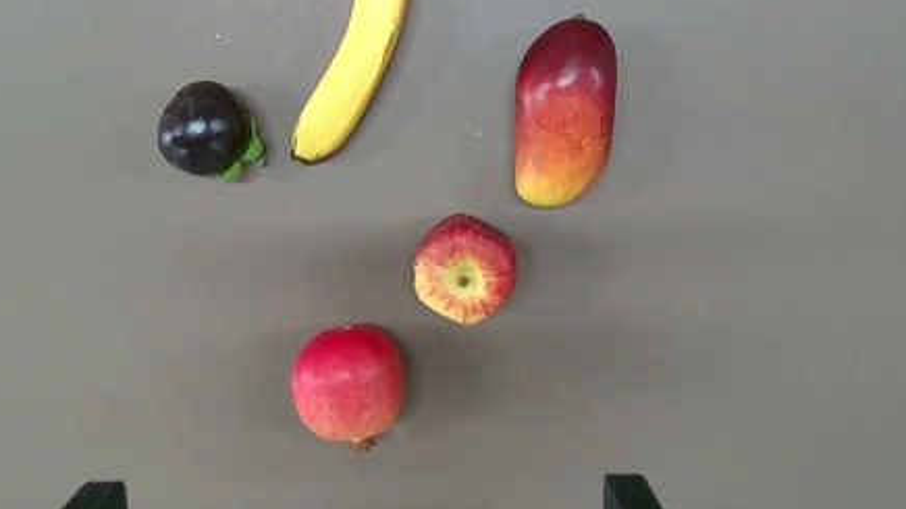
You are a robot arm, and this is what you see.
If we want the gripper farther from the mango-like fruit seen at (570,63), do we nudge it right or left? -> left
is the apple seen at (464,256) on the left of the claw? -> no
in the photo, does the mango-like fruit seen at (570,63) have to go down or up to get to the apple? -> down
